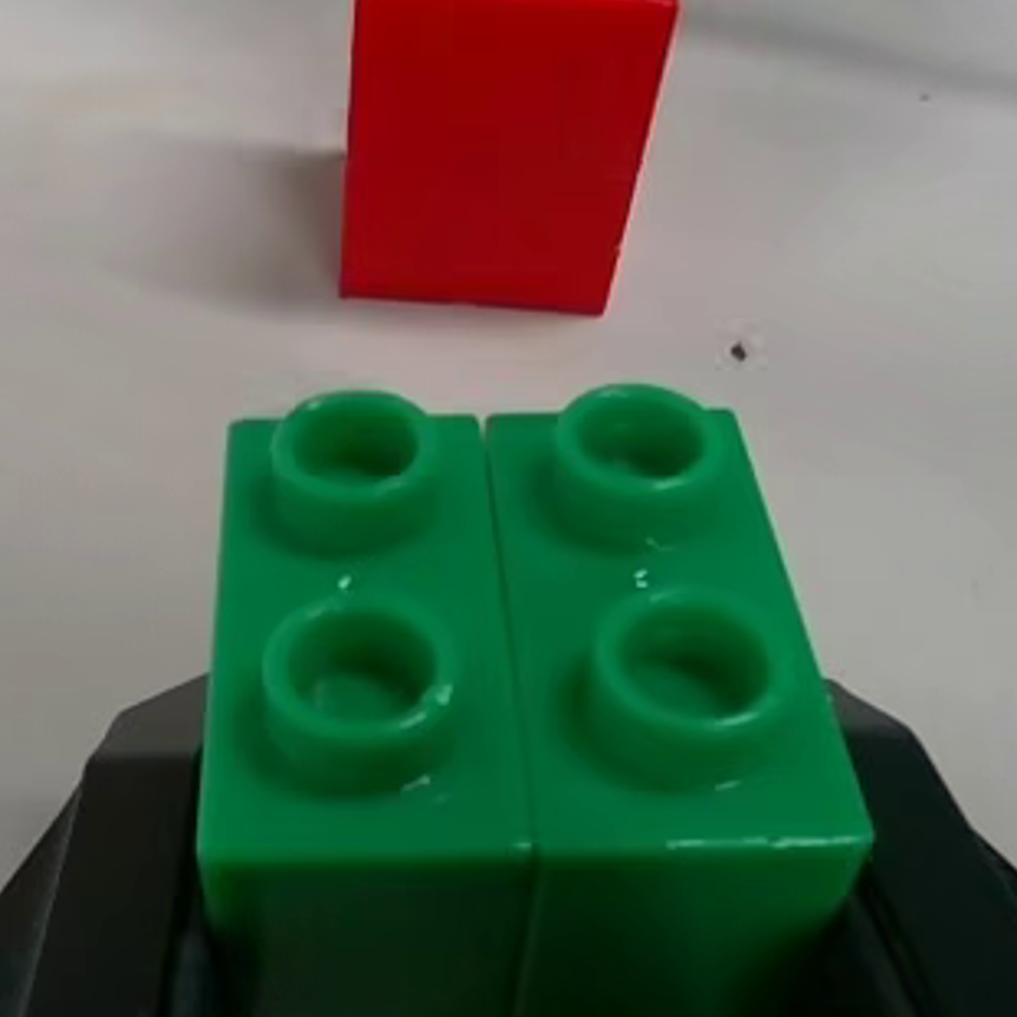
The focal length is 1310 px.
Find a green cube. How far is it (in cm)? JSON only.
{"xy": [365, 811], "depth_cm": 6.5}
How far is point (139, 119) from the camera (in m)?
0.167
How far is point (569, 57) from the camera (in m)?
0.124
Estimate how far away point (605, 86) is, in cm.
12.6
